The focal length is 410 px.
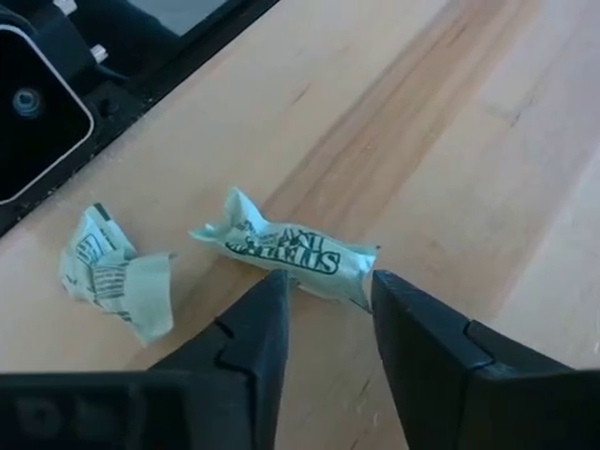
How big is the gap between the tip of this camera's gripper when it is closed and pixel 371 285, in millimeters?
10

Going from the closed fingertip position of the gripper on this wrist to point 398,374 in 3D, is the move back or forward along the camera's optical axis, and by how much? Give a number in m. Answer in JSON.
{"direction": "back", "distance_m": 0.021}

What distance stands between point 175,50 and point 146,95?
0.03 m

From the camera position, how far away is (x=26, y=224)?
137 mm

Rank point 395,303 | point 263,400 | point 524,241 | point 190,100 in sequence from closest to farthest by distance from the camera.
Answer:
point 263,400
point 395,303
point 524,241
point 190,100

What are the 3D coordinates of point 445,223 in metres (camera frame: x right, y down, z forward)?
(0.045, -0.001, 0.125)

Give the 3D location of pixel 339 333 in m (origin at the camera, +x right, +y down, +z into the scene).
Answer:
(0.011, 0.030, 0.113)

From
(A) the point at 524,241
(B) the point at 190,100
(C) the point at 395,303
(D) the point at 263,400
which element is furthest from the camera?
(B) the point at 190,100

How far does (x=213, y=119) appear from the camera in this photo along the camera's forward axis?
0.499ft

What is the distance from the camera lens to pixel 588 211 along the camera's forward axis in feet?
0.40

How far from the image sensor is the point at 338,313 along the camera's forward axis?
0.378ft

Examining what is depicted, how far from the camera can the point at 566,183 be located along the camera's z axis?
0.421 feet

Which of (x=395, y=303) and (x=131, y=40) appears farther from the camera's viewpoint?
(x=131, y=40)

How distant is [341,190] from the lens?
0.13m

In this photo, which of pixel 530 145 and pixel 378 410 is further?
pixel 530 145

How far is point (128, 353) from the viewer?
115 millimetres

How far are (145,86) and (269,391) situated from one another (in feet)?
0.44

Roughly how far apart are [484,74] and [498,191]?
52 millimetres

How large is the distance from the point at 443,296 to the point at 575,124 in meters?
0.08

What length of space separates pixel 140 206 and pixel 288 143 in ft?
0.18

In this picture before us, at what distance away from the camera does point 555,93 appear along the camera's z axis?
0.14 metres

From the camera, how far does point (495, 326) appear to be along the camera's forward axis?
0.11 meters

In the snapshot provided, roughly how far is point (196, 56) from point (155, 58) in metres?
0.02

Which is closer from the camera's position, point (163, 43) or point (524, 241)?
point (524, 241)

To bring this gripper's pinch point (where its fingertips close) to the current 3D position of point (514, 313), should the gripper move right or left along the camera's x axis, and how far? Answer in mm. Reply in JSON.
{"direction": "right", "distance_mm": 48}

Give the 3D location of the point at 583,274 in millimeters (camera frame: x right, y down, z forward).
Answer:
(81, 14, 115)

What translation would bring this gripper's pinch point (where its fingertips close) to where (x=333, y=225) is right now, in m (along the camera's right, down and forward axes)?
(0.000, -0.018, 0.019)
